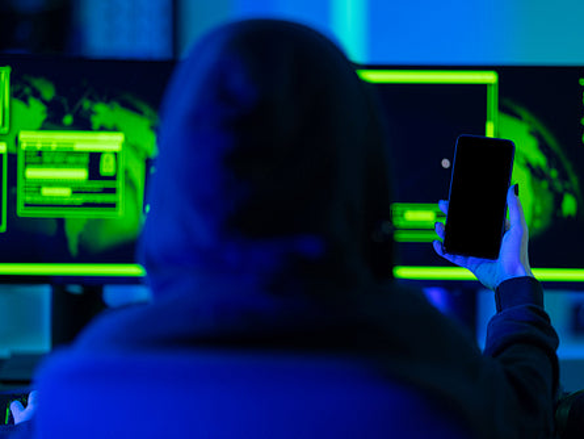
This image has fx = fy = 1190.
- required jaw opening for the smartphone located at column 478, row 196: 8 centimeters
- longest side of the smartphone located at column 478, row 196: 17 centimeters
